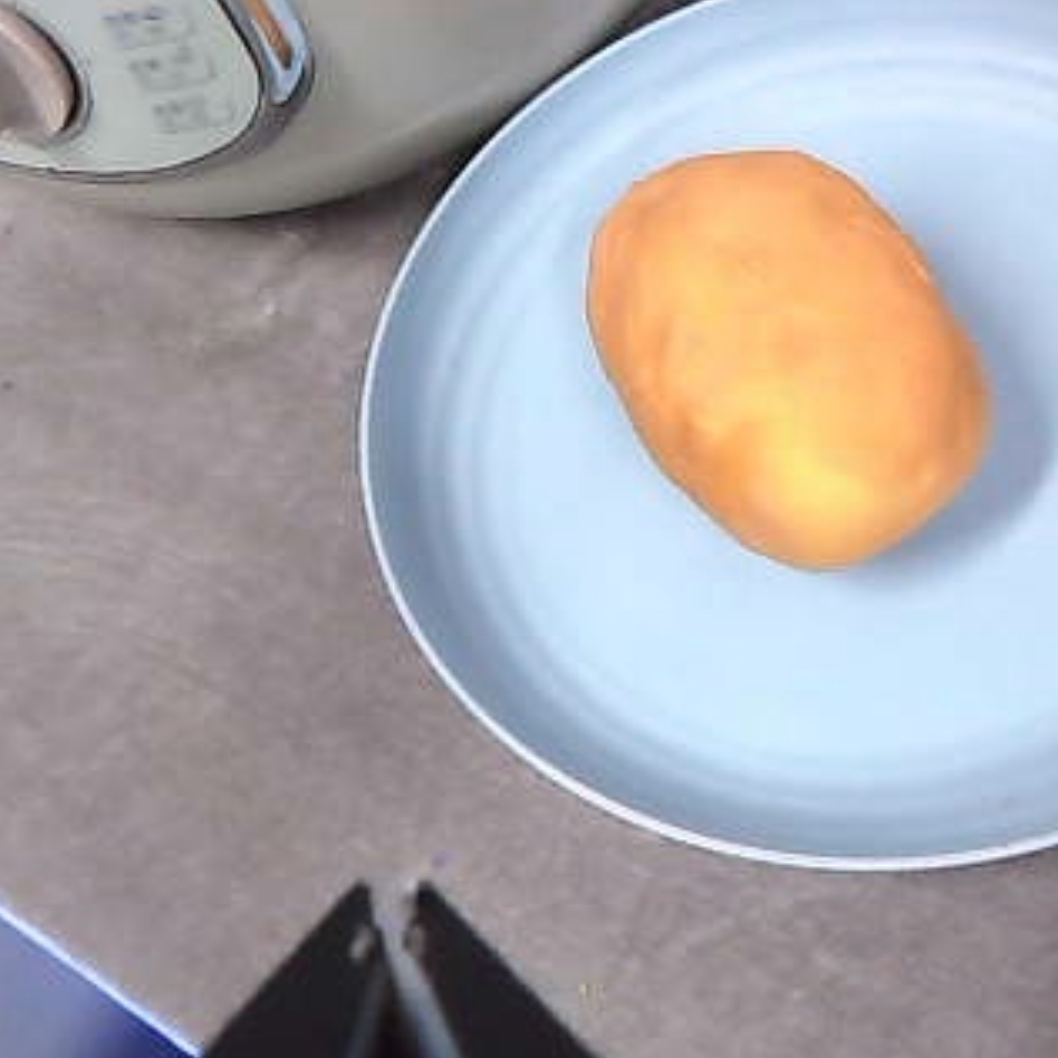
[INFO] the orange-brown potato estimated length: 0.086 m
[INFO] the orange-brown potato breadth: 0.059 m
